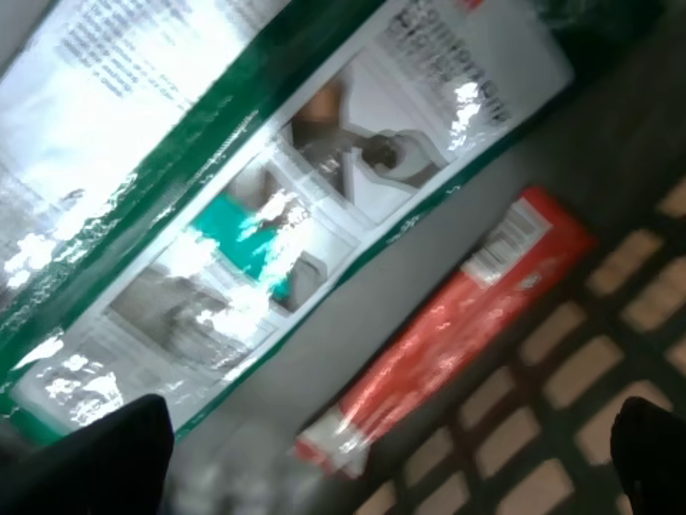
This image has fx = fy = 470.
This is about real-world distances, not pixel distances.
the spot at (609,90) distance from the spot at (239,80) = 148 mm.
the spot at (305,275) distance from viewpoint = 202 mm.
viewer distance to the spot at (292,86) = 174 mm.
measured distance the spot at (292,86) to the spot at (132,255) = 95 mm.
the spot at (609,90) distance from lens = 181 mm.
depth of the spot at (239,80) = 174 mm.
